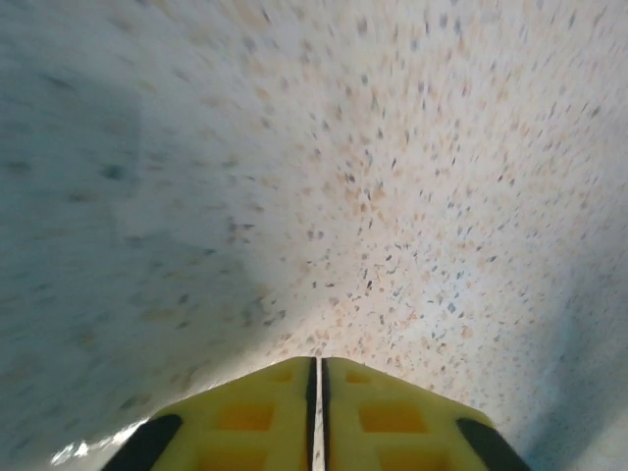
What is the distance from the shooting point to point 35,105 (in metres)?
0.068

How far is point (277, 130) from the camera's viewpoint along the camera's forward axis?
0.306 feet

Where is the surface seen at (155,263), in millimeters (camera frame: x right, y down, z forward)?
(-35, 6, 84)

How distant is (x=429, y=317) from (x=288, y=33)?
0.103 meters

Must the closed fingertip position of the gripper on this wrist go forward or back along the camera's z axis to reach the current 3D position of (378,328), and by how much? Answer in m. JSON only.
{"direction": "forward", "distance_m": 0.032}

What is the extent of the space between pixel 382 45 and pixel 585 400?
10.14 inches

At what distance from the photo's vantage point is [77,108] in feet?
0.232

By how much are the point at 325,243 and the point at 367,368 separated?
1.48 inches

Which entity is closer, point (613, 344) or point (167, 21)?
point (167, 21)

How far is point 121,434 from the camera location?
8.7 centimetres

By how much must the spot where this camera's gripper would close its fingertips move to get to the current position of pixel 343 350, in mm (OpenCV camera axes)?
(8, 2, 26)

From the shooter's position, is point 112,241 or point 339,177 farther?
point 339,177

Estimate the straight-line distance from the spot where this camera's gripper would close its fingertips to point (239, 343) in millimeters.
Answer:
22

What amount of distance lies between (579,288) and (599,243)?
0.028 metres

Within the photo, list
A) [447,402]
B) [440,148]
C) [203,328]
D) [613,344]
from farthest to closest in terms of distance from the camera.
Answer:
[613,344] → [440,148] → [203,328] → [447,402]

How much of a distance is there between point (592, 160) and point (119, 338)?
213 millimetres

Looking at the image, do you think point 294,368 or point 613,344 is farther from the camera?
point 613,344

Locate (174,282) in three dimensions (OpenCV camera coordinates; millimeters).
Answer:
(-32, 11, 87)

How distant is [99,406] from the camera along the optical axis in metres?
0.083

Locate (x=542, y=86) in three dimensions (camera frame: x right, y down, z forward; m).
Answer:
(0.090, -0.059, 0.150)

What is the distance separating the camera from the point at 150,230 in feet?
0.269

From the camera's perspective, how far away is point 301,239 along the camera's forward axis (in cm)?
10.3

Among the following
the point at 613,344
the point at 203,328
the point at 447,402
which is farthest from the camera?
the point at 613,344

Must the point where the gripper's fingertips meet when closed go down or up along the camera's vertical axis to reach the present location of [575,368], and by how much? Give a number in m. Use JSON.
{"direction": "down", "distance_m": 0.044}

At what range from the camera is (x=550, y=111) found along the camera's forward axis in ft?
0.514

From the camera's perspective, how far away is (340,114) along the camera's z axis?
0.102m
